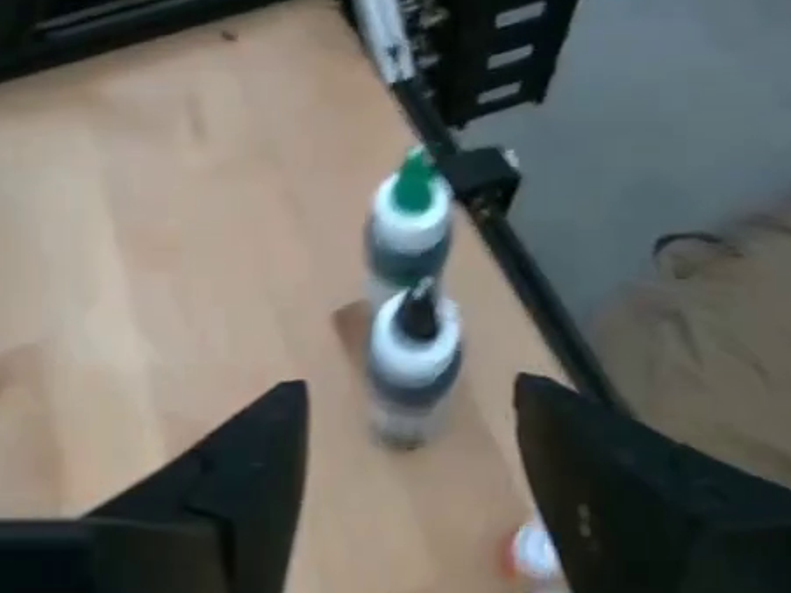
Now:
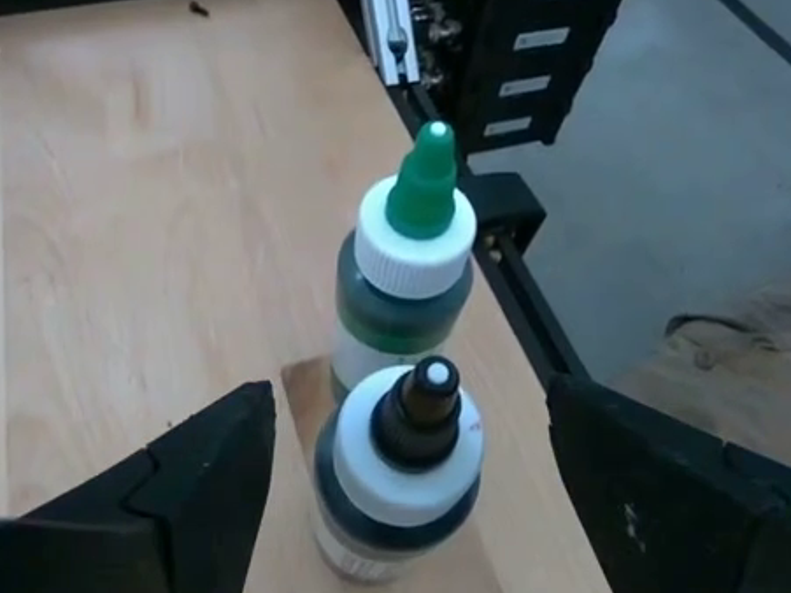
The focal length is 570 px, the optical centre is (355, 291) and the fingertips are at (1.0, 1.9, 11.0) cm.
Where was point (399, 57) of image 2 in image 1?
[395, 58]
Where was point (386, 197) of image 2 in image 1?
[390, 196]
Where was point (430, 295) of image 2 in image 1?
[423, 250]
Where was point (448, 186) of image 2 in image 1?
[427, 185]
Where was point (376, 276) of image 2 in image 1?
[388, 242]
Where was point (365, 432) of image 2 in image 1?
[392, 335]
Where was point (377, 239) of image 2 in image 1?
[387, 221]
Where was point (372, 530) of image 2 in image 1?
[401, 392]
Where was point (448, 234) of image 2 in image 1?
[431, 211]
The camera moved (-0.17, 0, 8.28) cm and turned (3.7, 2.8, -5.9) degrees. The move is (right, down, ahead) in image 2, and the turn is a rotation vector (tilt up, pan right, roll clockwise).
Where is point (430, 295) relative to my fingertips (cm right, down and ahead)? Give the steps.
Match in image 1: (423, 250)
Lens distortion: small
Without the rotation = (423, 250) rotated by (-3.7, -2.8, 5.9) degrees = (397, 293)
Parallax in x = 397 - 430 = -33 px
Pixels from centre = 397 - 355 = 42 px
Depth = (focal length · move right - pixels from centre · move ahead) / parallax = (570 · (-0.17) - 42 · 8.28) / (-33) = (-96.9 - 347.76) / (-33) = -444.66 / (-33) = 13.5 cm
Right of the camera = (x - centre x) · depth / focal length = (430 - 355) · 13.5 / 570 = 1.8 cm
Down from the camera = (y - centre y) · depth / focal length = (295 - 291) · 13.5 / 570 = 0.1 cm
From the fingertips = (right, down, depth) - fingertips = (1.8, 0.1, 13.5) - (1.0, 1.9, 11.0) = (0.8, -1.8, 2.5) cm
Is that point where the fingertips would close? no
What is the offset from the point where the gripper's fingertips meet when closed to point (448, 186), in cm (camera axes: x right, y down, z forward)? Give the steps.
Match in image 1: (427, 185)
Lens distortion: small
Without the rotation = (427, 185) rotated by (-3.7, -2.8, 5.9) degrees = (407, 229)
Parallax in y = 229 - 186 = 43 px
Pixels from centre = 229 - 291 = -62 px
Depth = (focal length · move down - pixels from centre · move ahead) / parallax = (570 · 0 - (-62) · 8.28) / 43 = (0 - (-513.36)) / 43 = 513.36 / 43 = 11.9 cm
Right of the camera = (x - centre x) · depth / focal length = (448 - 355) · 11.9 / 570 = 1.9 cm
Down from the camera = (y - centre y) · depth / focal length = (186 - 291) · 11.9 / 570 = -2.2 cm
From the fingertips = (right, down, depth) - fingertips = (1.9, -2.2, 11.9) - (1.0, 1.9, 11.0) = (0.9, -4.1, 0.9) cm
Is that point where the fingertips would close? no
